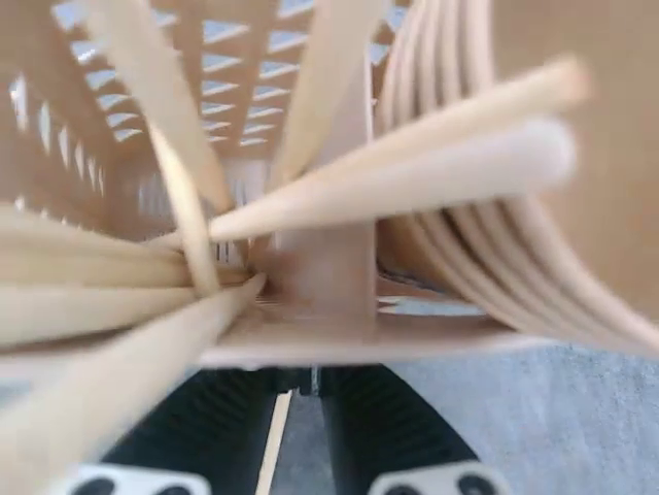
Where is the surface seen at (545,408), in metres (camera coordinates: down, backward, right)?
(0.083, -0.238, 0.111)

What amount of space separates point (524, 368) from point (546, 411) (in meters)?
0.023

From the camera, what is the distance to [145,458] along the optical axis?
79 millimetres

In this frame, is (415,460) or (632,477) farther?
(632,477)

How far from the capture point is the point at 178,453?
0.267 ft

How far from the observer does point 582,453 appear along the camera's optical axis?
0.765 ft

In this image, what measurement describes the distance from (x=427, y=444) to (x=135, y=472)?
4.9 centimetres

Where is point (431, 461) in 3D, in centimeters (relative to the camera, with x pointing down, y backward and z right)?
(3.7, -8.0, 1.8)

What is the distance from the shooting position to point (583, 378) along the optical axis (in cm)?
24.9

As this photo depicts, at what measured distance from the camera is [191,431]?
87mm

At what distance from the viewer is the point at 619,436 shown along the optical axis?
241mm

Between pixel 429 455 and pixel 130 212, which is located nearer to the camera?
pixel 429 455

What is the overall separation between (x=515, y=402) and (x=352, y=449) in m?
0.181

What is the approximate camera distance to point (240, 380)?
0.104 meters

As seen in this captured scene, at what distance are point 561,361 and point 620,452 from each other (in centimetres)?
5.2

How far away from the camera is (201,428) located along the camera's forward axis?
8.8 centimetres

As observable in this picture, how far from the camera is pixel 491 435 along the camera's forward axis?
8.92 inches

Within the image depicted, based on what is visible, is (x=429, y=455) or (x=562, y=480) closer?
(x=429, y=455)

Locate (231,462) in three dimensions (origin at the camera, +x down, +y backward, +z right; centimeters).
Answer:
(3.8, -8.1, -1.6)

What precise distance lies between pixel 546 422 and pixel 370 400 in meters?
0.180
